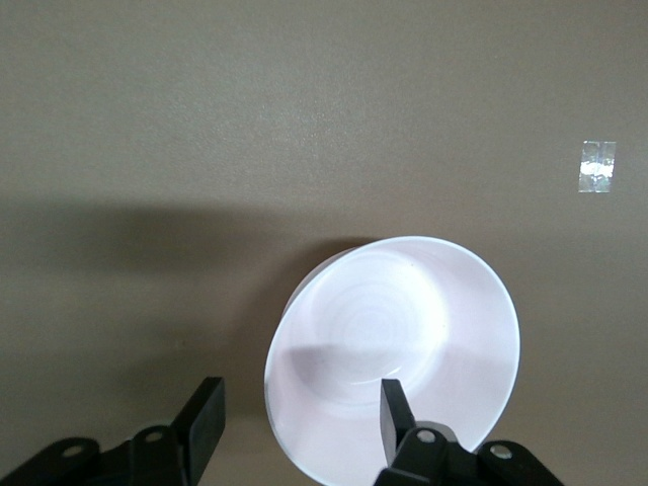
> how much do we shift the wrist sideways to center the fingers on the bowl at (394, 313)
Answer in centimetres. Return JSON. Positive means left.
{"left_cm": -4.7}
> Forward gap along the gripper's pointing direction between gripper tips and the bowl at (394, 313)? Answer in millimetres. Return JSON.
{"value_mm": 55}
